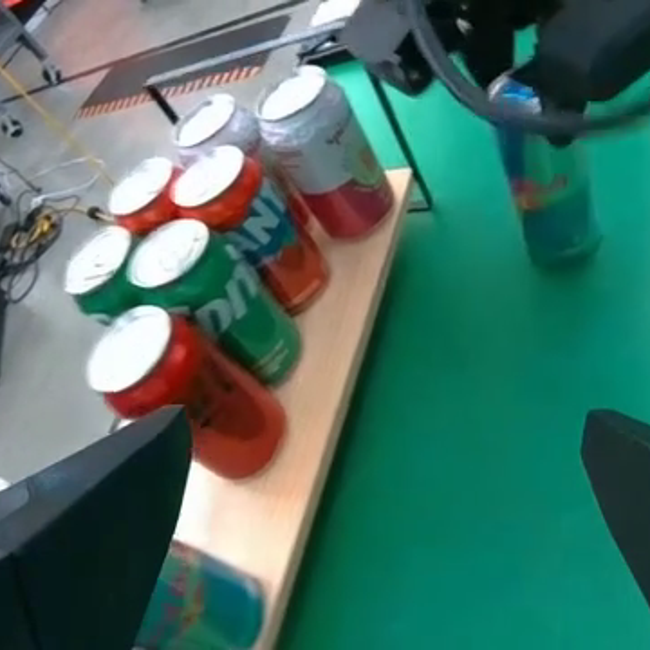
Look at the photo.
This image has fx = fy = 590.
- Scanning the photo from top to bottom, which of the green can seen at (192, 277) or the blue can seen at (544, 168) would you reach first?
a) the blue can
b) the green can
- a
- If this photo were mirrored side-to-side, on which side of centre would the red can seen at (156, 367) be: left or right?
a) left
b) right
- b
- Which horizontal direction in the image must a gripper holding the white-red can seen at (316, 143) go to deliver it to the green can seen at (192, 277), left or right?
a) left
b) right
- a
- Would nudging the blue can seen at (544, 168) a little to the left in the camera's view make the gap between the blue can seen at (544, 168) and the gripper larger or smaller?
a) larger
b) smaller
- b
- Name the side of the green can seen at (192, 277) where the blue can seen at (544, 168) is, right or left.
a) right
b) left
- a
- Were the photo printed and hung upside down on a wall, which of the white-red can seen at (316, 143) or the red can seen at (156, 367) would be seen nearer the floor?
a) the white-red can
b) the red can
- a
